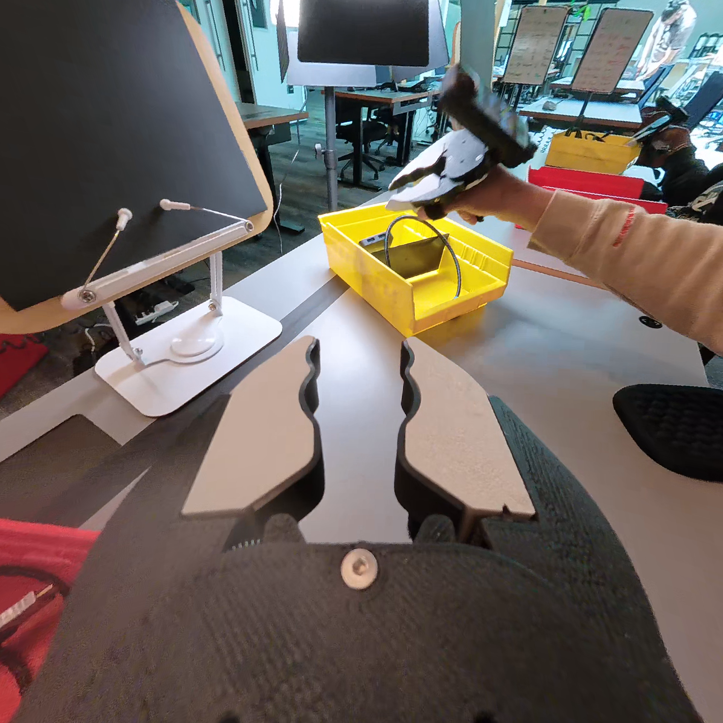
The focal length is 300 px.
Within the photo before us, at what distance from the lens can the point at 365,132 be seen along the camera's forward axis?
3.18m

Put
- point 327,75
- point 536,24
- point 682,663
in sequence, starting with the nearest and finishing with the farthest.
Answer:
point 682,663 < point 327,75 < point 536,24

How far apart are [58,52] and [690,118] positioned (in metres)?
3.57

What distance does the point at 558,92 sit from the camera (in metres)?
2.87

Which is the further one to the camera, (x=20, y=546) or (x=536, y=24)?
(x=536, y=24)

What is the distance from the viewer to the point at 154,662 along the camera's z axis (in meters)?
0.04

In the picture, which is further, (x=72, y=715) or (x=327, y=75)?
(x=327, y=75)

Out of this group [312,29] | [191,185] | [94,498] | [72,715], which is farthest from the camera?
[312,29]

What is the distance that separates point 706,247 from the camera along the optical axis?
31.0 centimetres

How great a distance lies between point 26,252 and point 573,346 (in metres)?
0.66

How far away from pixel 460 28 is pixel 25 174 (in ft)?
3.44

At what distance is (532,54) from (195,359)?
2598 mm

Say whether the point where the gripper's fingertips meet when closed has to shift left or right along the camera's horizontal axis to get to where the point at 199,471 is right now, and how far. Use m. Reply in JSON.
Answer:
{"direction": "left", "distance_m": 0.037}

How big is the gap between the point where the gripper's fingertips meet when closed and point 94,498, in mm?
343

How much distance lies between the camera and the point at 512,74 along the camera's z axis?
1.87 metres

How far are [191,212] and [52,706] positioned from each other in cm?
40.0

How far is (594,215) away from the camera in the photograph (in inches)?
13.76

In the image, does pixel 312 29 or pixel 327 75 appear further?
pixel 327 75

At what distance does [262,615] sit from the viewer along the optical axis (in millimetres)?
44

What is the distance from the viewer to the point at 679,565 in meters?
0.28

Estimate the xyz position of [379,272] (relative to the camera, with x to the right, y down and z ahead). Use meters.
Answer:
(0.028, -0.137, 0.468)

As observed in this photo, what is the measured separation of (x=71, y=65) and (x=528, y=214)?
478mm

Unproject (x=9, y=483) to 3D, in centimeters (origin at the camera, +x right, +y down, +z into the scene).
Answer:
(-36.1, 12.5, 31.1)

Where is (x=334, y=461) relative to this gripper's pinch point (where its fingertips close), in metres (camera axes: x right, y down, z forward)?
(-0.029, 0.121, 0.195)

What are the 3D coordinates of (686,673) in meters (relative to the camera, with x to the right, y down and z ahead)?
(0.245, 0.235, 0.229)

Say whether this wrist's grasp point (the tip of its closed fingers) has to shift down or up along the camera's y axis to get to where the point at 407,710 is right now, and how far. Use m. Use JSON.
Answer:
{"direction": "down", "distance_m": 0.052}

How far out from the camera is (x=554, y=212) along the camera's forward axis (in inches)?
14.42
